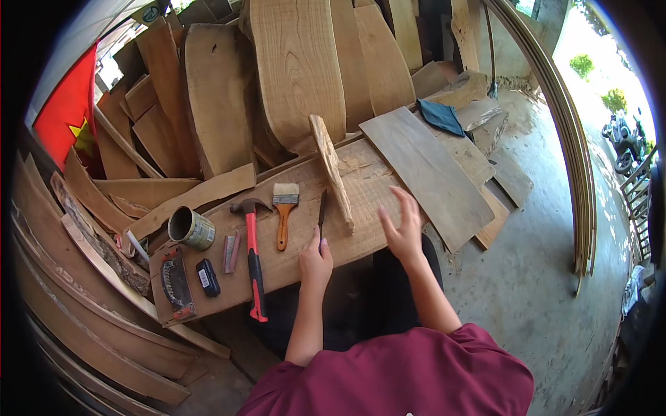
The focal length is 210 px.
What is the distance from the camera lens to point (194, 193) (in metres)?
0.610

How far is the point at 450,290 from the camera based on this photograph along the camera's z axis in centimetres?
73.5

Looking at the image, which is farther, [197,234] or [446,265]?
[446,265]

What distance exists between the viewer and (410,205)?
0.394 meters

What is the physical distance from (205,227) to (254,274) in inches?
7.79

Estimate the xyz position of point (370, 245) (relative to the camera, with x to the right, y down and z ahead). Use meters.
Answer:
(0.084, 0.077, 0.529)

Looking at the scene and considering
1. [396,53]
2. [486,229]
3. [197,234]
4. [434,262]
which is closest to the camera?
[197,234]

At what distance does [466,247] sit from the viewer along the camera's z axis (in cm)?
78.3

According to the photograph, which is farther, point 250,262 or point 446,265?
point 446,265

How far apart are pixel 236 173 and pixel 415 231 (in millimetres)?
554

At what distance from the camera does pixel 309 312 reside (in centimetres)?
41.4

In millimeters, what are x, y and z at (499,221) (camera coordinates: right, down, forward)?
(773, 30, 799)

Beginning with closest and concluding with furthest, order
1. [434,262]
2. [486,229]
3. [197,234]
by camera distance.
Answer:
[197,234], [434,262], [486,229]

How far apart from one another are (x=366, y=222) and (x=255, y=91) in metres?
0.539

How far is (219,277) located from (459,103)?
1.137 metres

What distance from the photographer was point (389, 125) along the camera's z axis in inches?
24.96

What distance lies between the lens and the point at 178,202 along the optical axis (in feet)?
1.996

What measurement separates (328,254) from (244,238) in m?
0.250

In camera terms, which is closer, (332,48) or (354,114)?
(332,48)

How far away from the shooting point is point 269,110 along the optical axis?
0.581 m

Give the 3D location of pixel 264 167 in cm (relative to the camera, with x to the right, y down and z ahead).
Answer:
(-25.7, -16.8, 70.8)

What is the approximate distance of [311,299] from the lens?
0.422 metres

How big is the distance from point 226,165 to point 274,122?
8.52 inches
